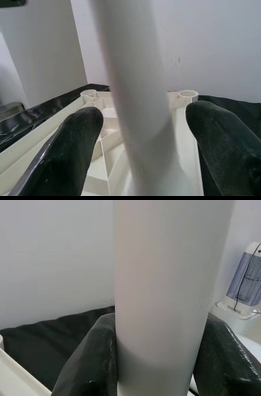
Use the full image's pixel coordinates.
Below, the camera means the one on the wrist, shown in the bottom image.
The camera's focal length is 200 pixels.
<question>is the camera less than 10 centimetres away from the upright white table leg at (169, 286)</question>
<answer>Yep</answer>
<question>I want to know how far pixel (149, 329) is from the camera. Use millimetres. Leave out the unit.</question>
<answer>64</answer>
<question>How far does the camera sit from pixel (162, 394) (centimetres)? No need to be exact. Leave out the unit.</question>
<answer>8</answer>
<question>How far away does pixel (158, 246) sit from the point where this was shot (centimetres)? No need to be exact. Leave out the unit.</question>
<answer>6</answer>
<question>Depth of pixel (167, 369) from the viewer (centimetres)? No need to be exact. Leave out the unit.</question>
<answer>7</answer>
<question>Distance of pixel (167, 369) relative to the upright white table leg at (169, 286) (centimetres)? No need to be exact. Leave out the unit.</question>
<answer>3</answer>
